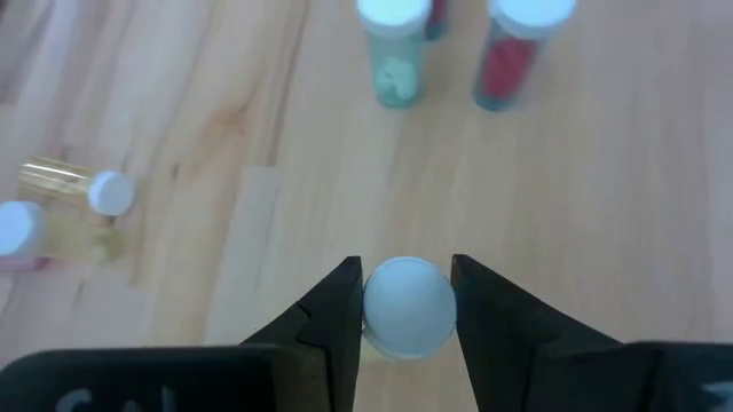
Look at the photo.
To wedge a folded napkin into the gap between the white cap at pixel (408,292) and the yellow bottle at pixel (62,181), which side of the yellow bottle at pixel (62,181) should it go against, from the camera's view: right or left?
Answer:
right
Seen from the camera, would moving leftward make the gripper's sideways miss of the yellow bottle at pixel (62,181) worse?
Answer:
no
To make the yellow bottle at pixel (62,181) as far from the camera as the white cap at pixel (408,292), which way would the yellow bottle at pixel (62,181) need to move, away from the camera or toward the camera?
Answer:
toward the camera
